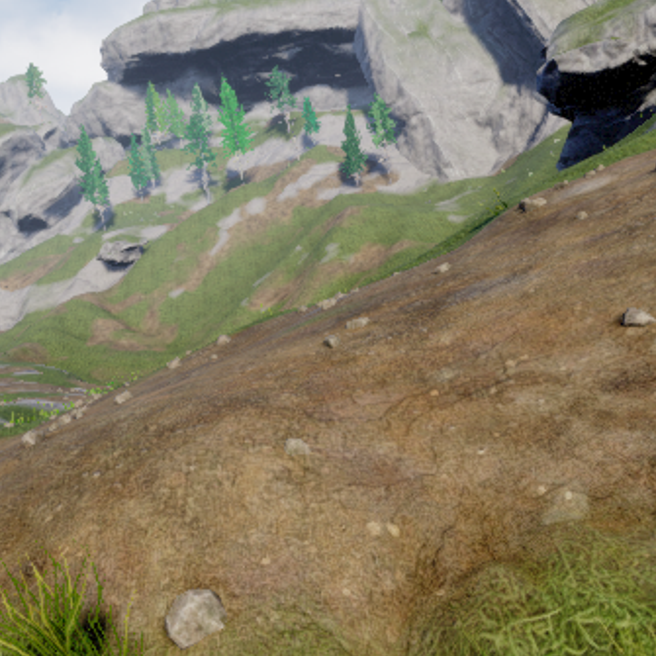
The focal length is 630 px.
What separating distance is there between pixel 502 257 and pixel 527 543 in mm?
5276

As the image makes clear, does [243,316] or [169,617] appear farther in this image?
[243,316]

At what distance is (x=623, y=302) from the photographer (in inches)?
228

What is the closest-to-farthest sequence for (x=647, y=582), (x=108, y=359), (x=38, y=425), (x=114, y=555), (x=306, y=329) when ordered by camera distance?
(x=647, y=582) < (x=114, y=555) < (x=306, y=329) < (x=38, y=425) < (x=108, y=359)

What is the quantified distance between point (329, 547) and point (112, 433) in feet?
7.68

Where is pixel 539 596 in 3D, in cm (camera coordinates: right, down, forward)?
(96, 124, 329)

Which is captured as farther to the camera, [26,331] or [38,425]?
[26,331]

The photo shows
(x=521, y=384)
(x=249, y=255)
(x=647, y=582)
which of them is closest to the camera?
(x=647, y=582)

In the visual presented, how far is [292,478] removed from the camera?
4.22 metres

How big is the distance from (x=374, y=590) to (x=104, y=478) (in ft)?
6.70

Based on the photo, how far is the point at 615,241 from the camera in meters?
7.21

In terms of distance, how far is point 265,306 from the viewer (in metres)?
65.7

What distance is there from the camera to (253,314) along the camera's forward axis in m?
65.0

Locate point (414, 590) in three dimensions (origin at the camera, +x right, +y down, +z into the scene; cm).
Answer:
(44, 143, 374)

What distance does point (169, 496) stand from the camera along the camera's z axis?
405 centimetres

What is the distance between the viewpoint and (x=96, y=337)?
65965 millimetres

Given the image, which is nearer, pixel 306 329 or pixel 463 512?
pixel 463 512

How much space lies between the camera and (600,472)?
4.07m

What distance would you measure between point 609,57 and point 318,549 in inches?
1135

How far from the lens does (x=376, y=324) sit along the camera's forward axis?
7230mm

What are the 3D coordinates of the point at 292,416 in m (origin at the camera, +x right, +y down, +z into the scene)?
(-0.31, 0.67, 4.98)

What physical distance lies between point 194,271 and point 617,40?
58115 millimetres

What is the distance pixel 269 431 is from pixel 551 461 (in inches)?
72.7
